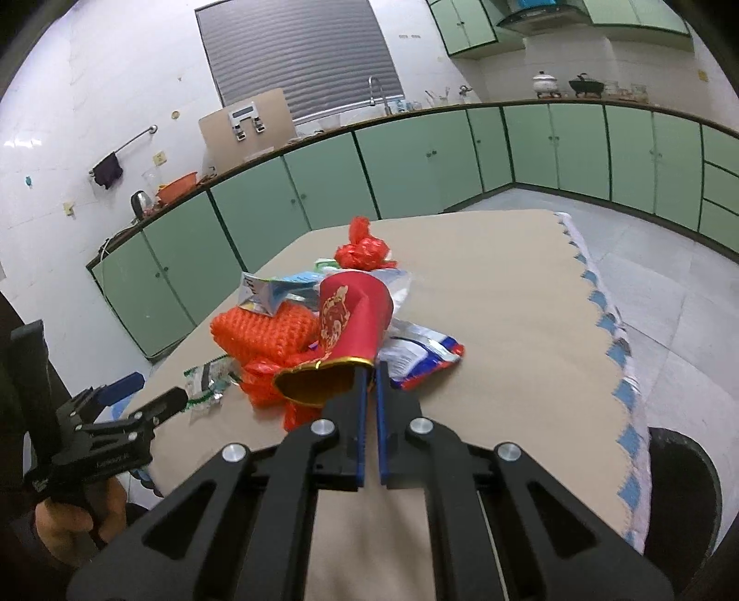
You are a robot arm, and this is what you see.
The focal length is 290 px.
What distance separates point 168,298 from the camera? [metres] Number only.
1.281

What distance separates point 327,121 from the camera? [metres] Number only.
1.367

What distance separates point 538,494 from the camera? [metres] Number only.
0.049

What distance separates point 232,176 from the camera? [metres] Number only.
1.221

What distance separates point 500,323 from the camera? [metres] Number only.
0.230

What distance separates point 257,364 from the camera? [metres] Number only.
0.225

